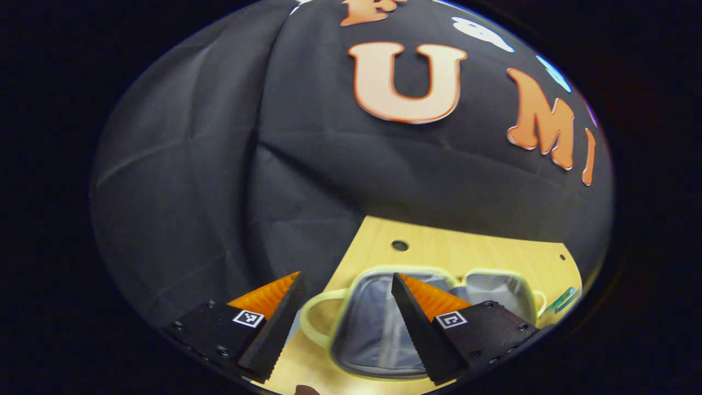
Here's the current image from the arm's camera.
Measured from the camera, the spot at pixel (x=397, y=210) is 61.0 cm away.
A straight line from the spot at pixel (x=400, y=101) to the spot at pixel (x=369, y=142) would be 16.6 cm long.
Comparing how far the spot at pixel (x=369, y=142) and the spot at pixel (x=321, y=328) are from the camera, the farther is the spot at pixel (x=369, y=142).
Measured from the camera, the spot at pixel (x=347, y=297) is 27.8 cm away.
